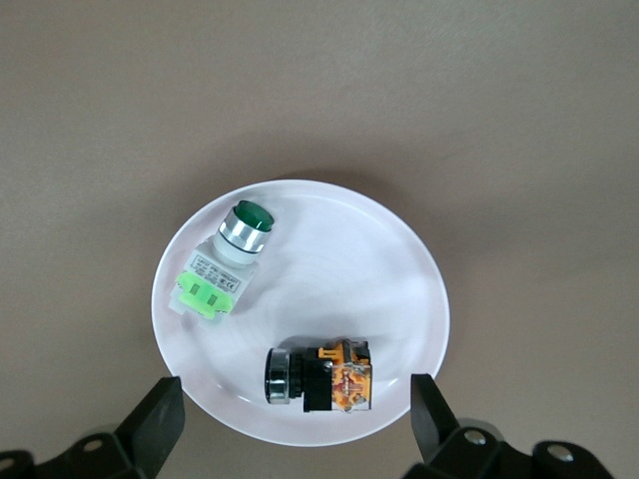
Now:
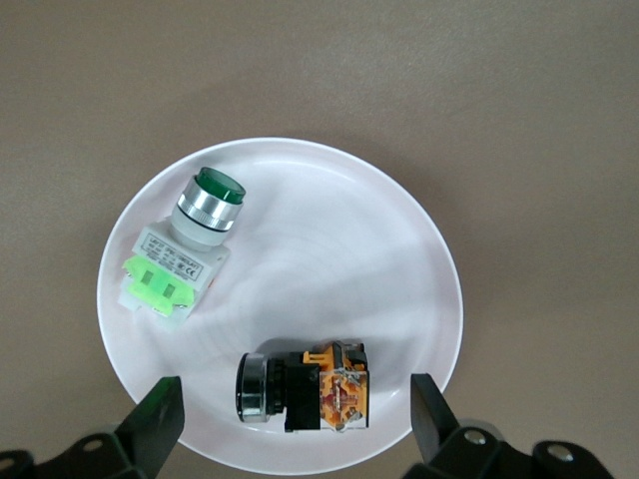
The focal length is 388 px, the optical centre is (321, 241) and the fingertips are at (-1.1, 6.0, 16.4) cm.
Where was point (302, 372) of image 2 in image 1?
[317, 365]
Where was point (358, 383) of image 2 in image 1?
[363, 374]
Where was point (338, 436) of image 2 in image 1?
[346, 416]
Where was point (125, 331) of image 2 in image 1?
[173, 329]
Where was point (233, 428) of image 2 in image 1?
[260, 408]
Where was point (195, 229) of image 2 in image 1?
[233, 251]
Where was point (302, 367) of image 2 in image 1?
[317, 361]
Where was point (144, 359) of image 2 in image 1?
[187, 352]
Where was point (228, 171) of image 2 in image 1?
[259, 201]
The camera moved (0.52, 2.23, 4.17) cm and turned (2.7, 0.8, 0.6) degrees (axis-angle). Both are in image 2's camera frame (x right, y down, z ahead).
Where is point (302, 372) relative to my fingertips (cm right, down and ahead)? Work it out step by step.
In image 1: (317, 365)
Lens distortion: small
Without the rotation = (317, 365) rotated by (-2.7, -0.8, -0.6) degrees = (313, 386)
Disparity in y = 386 - 372 = 14 px
Pixels from centre = 386 - 241 = 145 px
Depth = (focal length * move down - pixels from centre * move ahead) / disparity = (388 * 2.23 - 145 * 4.17) / 14 = (865.24 - 604.65) / 14 = 260.59 / 14 = 18.6 cm
Right of the camera = (x - centre x) * depth / focal length = (302 - 321) * 18.6 / 388 = -0.9 cm
Down from the camera = (y - centre y) * depth / focal length = (372 - 241) * 18.6 / 388 = 6.3 cm
Offset = (right, down, depth) - fingertips = (-0.9, 6.3, 18.6) - (-1.1, 6.0, 16.4) = (0.2, 0.3, 2.2) cm
Would the fingertips close on that exact spot? no
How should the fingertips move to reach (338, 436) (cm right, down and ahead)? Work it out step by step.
In image 1: (346, 416)
Lens distortion: small
Without the rotation = (346, 416) rotated by (-2.7, -0.8, -0.6) degrees = (343, 438)
Disparity in x = 343 - 338 = 5 px, too small to triangulate
Estimated depth ≈ 22.0 cm
Right of the camera = (x - centre x) * depth / focal length = (338 - 321) * 22.0 / 388 = 1.0 cm
Down from the camera = (y - centre y) * depth / focal length = (436 - 241) * 22.0 / 388 = 11.1 cm
Offset = (right, down, depth) - fingertips = (1.0, 11.1, 22.0) - (-1.1, 6.0, 16.4) = (2.1, 5.1, 5.6) cm
Would the fingertips close on that exact spot? no
